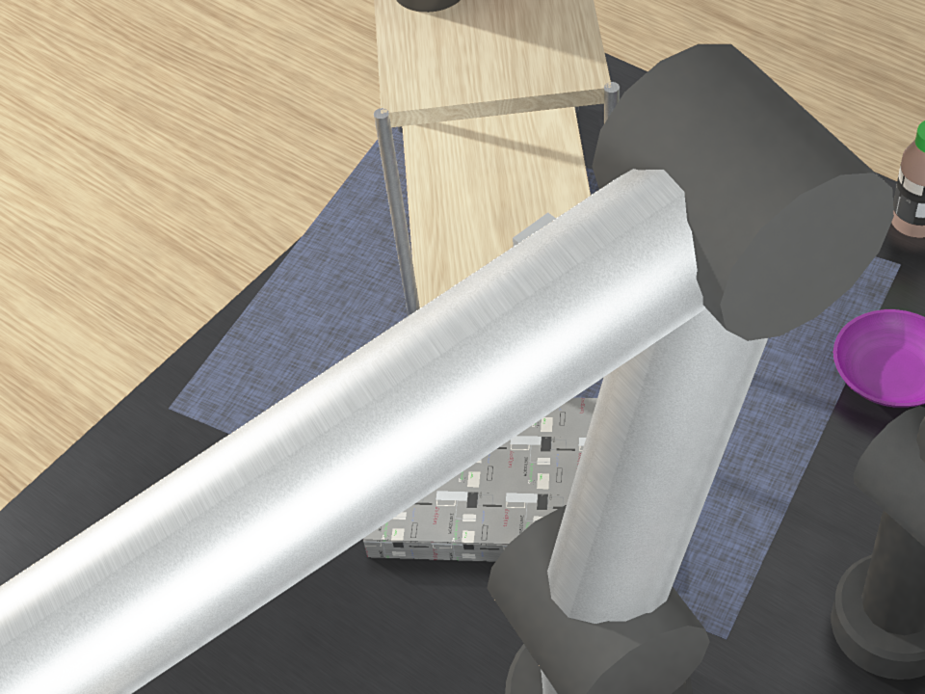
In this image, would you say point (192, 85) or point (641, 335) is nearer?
point (641, 335)

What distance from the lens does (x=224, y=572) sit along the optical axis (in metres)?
0.682

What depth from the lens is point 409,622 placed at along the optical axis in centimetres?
113.8

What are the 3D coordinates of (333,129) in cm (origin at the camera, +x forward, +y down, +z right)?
(287.2, -40.9, -24.2)

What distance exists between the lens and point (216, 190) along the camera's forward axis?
9.171ft

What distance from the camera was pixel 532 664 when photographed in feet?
3.511

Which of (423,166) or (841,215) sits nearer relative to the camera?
(841,215)

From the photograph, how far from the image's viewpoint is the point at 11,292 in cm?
267.7

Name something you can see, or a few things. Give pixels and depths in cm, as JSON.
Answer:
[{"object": "bowl", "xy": [884, 357], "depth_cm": 125.1}]

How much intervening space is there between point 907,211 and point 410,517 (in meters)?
0.513

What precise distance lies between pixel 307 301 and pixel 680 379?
2.060 feet

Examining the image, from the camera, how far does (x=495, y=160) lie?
141.6 cm

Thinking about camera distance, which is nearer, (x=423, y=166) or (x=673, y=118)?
(x=673, y=118)

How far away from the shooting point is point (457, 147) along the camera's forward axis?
1430mm

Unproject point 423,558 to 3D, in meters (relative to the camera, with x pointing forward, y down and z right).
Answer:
(1.170, 0.162, -0.030)

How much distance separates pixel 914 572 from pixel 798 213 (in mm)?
412

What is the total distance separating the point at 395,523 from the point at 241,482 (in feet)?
1.601

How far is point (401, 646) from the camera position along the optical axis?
1126mm
